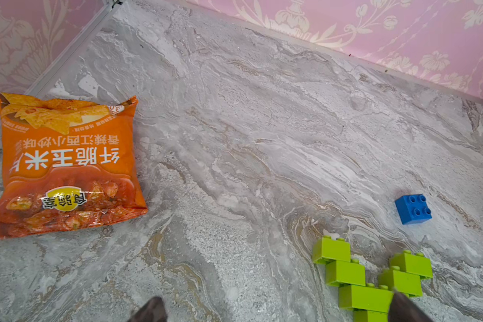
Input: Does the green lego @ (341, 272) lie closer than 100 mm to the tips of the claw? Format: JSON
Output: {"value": false}
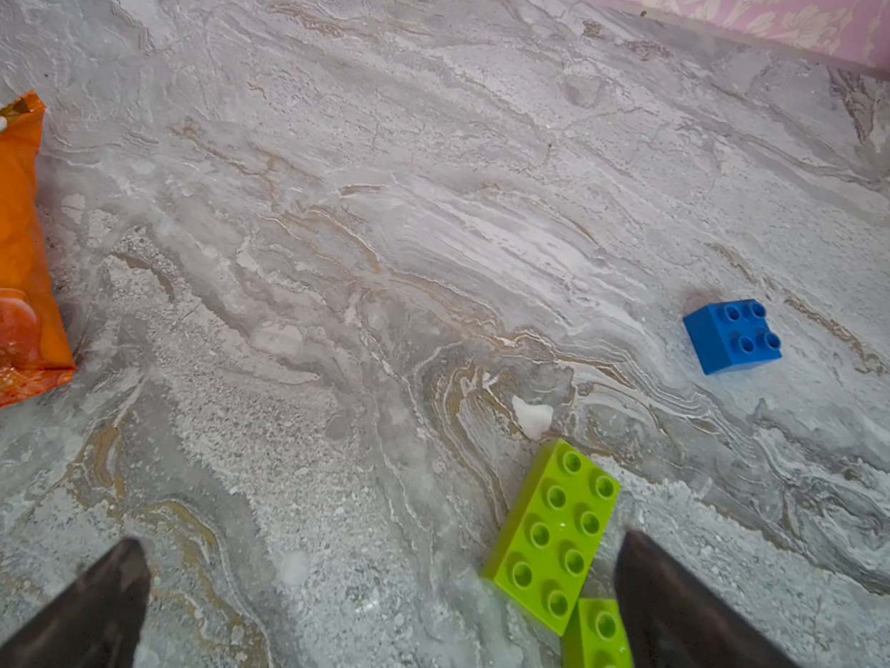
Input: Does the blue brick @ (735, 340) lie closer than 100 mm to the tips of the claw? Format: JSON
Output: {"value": false}
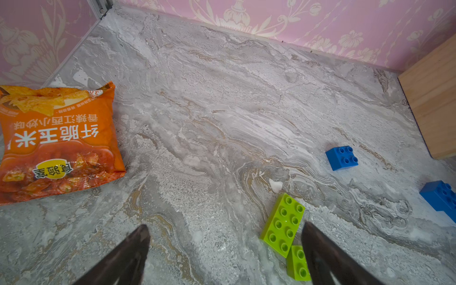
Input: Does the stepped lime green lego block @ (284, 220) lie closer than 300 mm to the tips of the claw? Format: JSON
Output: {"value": true}
